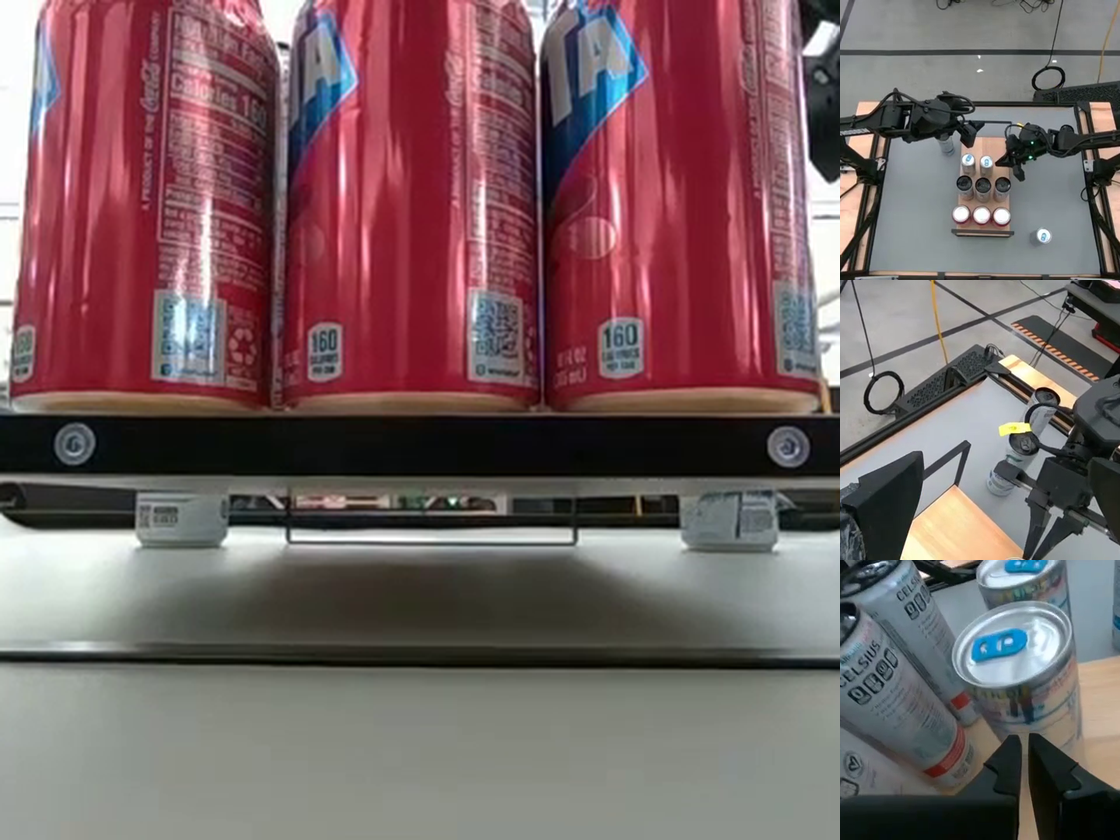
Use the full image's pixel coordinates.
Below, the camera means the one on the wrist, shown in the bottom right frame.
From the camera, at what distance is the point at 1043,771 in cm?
7.3

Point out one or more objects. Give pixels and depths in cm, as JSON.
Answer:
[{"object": "blue-tab can", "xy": [1020, 676], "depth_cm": 10.1}]

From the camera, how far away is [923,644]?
0.180m

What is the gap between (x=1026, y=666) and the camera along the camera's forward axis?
10.3 centimetres

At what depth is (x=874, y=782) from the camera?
10.7cm

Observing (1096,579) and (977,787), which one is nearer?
(977,787)

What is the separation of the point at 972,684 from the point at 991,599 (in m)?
0.062

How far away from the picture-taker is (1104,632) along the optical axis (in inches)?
12.40

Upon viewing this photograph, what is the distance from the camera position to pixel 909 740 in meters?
0.159

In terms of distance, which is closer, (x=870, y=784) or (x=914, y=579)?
(x=870, y=784)

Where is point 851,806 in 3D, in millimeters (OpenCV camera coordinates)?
(-18, 15, 36)

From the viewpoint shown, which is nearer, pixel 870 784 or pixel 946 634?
pixel 870 784

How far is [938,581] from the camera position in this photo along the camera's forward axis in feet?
1.817

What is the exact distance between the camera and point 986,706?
0.118 m

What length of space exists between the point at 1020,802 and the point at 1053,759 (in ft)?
0.437

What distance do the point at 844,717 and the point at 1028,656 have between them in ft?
0.314

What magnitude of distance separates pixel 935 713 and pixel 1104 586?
340 mm

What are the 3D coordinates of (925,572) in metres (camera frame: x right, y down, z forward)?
(-0.113, -0.265, 0.524)
